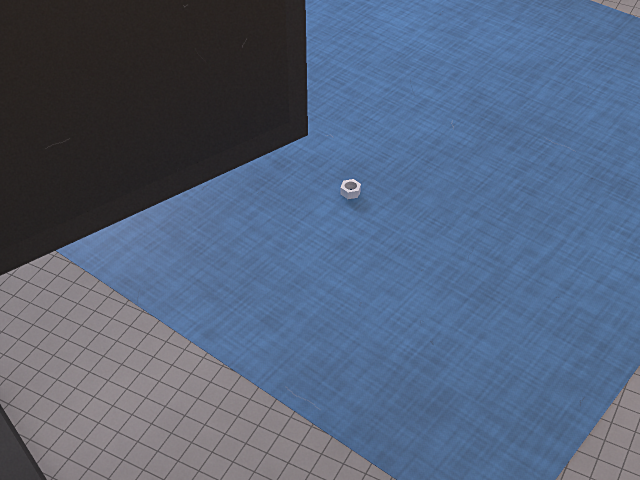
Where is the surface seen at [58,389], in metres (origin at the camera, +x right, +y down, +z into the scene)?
(-0.113, 0.065, 0.429)

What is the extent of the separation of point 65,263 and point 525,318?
222mm

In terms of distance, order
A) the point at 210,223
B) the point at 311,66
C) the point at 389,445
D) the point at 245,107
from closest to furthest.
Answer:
the point at 245,107 < the point at 389,445 < the point at 210,223 < the point at 311,66

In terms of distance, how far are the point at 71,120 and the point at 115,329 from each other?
0.156 meters

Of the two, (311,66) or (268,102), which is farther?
(311,66)

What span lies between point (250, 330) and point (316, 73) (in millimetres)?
206

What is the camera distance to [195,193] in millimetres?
520

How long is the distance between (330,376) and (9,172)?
176mm

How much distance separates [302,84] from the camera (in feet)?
1.231

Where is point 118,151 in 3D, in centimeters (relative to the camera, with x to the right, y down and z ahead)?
(-6.9, -3.0, 33.9)

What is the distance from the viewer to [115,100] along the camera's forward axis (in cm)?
32.5

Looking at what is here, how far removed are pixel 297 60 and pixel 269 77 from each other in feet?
0.043

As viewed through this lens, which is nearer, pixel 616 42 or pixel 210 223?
pixel 210 223

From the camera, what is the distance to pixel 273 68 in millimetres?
361

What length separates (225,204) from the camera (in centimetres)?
51.4

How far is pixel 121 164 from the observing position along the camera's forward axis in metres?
0.343

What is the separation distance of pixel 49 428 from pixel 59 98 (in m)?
0.164

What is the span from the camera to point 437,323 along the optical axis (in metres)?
0.454

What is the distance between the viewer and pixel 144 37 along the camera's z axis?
1.043 feet

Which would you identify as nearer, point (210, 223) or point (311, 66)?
point (210, 223)

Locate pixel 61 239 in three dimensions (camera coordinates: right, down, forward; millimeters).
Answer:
(-91, 0, 346)

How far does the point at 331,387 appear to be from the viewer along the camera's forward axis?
42.8cm

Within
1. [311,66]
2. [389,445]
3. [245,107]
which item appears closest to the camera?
[245,107]
